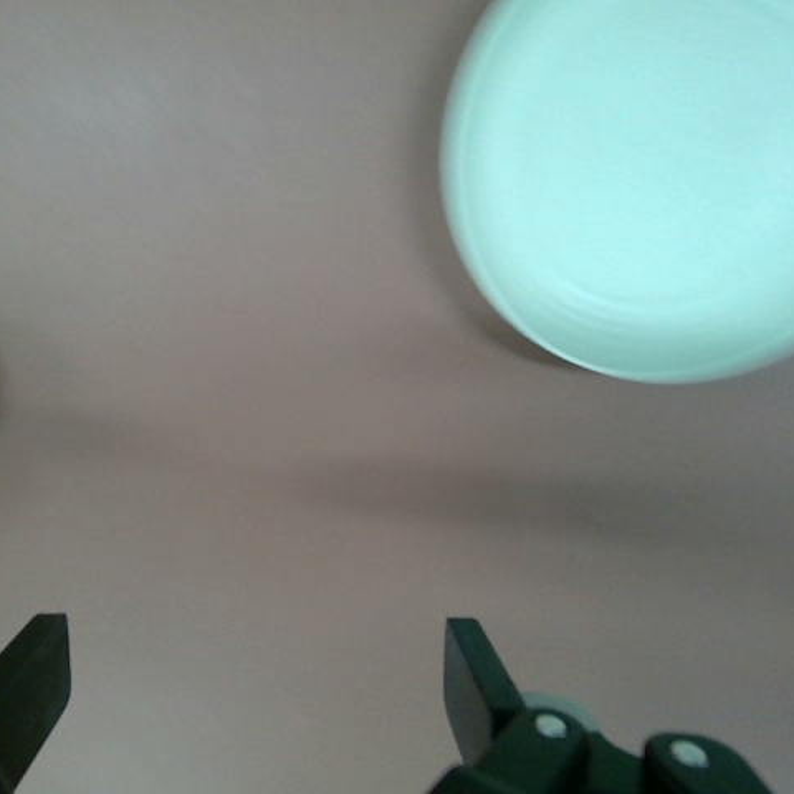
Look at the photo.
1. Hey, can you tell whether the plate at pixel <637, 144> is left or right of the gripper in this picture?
right
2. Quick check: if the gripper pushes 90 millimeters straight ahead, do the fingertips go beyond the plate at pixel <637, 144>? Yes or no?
no
